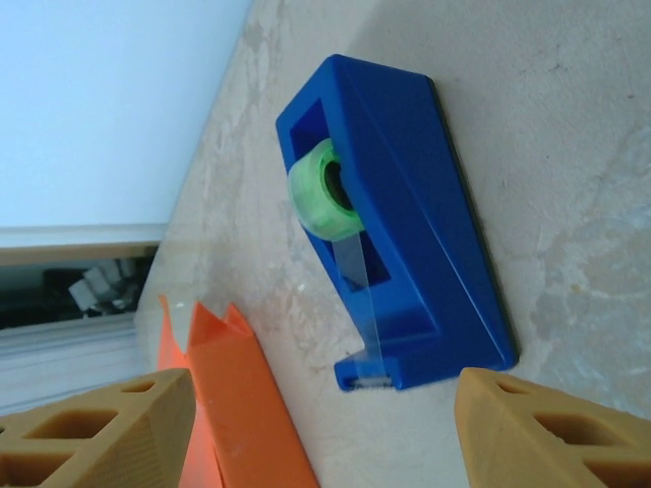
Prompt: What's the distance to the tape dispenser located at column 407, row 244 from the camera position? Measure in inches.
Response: 7 in

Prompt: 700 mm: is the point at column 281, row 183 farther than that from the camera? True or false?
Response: False

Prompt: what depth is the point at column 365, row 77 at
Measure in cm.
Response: 18 cm

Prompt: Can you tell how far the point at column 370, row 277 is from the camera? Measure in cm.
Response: 18 cm

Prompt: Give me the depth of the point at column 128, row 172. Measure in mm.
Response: 615 mm

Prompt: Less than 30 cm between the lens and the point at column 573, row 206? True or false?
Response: True

